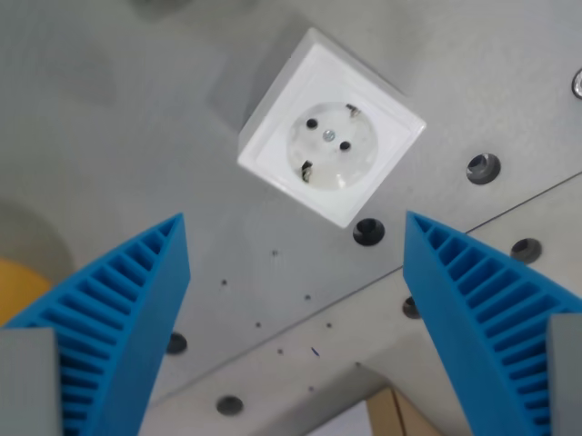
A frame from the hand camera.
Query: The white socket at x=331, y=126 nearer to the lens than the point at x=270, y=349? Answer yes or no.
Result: Yes.
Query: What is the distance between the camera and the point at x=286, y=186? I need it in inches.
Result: 9.7 in.
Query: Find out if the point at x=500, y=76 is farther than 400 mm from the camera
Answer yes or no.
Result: No.
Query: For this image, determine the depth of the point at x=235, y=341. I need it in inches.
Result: 13.5 in.
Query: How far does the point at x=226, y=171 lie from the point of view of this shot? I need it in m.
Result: 0.294 m.
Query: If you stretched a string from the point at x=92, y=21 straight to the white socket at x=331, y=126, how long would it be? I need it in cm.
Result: 12.3 cm.
